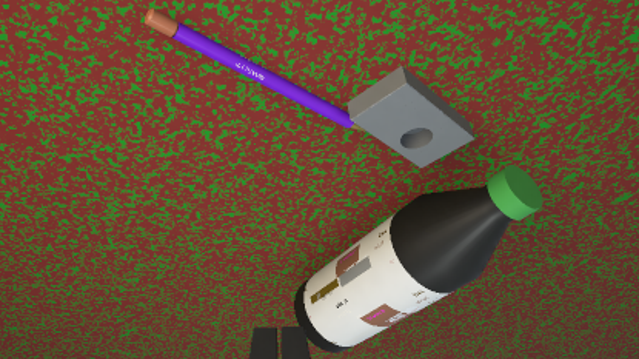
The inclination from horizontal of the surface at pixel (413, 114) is 0°.
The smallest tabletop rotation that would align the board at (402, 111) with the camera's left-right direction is 48°.
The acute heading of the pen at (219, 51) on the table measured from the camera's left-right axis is 42°.
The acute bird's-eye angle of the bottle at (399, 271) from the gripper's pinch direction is 59°.
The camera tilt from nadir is 55°.
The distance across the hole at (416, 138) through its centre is 1.8 cm.
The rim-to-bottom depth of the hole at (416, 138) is 1.1 cm.
